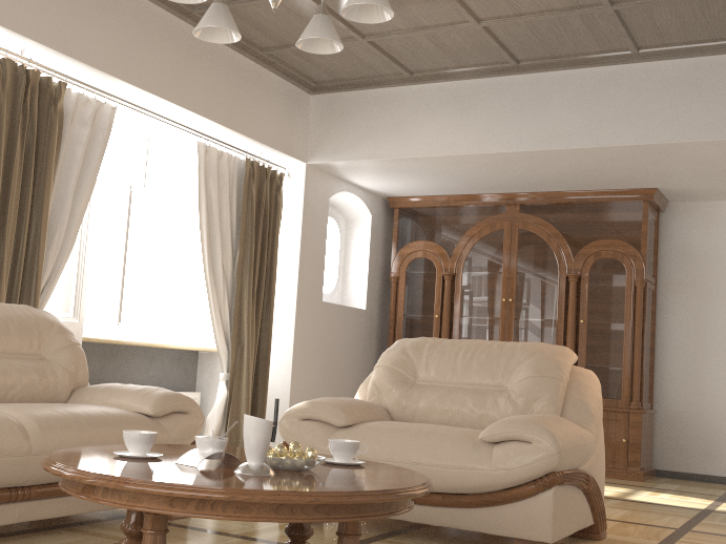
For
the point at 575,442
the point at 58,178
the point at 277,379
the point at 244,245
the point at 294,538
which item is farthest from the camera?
the point at 277,379

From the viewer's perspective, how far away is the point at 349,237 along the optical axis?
334 inches

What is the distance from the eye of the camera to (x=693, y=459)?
7711 mm

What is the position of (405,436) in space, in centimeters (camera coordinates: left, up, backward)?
(-18, -70, -399)

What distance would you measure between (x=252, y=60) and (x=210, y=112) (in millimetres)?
664

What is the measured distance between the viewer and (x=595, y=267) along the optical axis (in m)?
7.70

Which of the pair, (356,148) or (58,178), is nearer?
(58,178)

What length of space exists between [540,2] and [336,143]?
222 cm

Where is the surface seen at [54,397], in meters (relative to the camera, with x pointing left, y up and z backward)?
(1.36, -0.55, -4.03)

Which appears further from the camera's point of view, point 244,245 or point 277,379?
point 277,379

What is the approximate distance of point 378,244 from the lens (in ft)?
28.0

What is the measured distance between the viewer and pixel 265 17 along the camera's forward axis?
19.5 feet

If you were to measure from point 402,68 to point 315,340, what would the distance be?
2.26 metres

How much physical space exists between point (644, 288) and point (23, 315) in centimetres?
510

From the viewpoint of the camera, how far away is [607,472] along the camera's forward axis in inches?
291

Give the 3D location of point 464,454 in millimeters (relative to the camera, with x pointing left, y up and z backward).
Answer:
(-415, -746, -3834)

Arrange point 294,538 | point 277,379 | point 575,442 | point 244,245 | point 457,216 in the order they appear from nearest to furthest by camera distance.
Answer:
point 294,538 < point 575,442 < point 244,245 < point 277,379 < point 457,216

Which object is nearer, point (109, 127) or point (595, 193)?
point (109, 127)

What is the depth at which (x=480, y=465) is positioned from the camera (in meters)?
3.78

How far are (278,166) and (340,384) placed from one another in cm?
197

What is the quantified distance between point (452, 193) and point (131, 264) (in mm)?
2887

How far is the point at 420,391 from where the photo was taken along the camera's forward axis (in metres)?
4.54

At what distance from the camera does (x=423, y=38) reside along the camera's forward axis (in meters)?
6.17
